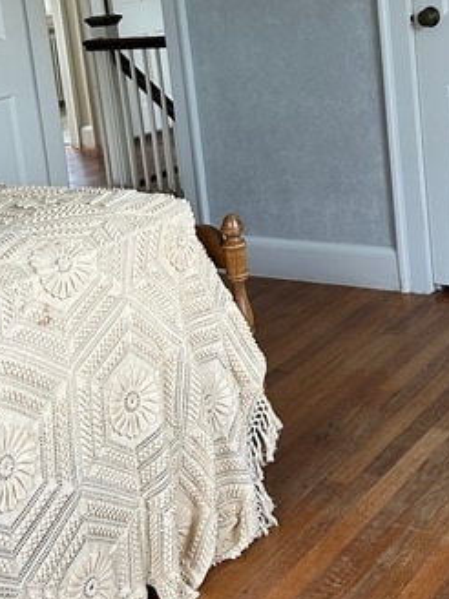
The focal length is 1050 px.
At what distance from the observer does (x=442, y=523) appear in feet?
7.54

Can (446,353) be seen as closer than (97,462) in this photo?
No

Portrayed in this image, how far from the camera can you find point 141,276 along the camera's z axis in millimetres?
2061

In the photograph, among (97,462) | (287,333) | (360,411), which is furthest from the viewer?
(287,333)

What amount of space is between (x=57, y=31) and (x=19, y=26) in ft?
11.3

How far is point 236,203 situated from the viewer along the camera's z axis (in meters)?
4.09

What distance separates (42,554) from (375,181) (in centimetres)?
216

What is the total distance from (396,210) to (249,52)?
0.82m

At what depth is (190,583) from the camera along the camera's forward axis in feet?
7.14

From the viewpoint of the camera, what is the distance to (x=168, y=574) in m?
2.13

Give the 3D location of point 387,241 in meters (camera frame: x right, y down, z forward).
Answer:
(0.58, -0.20, 3.74)

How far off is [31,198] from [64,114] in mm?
6180

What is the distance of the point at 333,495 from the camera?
2.47 metres

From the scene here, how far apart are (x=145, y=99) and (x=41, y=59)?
3.52 feet

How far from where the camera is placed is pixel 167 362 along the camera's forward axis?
2.10 m

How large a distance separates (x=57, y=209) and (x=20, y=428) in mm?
490

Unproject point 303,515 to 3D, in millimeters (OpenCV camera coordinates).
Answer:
(177, 468, 2400)

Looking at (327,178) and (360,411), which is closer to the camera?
(360,411)

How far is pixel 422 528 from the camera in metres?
2.29

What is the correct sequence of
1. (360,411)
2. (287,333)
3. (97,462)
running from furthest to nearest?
(287,333)
(360,411)
(97,462)

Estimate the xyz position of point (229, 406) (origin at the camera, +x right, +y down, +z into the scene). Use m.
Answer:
(0.01, 0.21, 2.22)

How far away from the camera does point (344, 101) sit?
3.66 metres

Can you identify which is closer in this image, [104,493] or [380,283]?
[104,493]
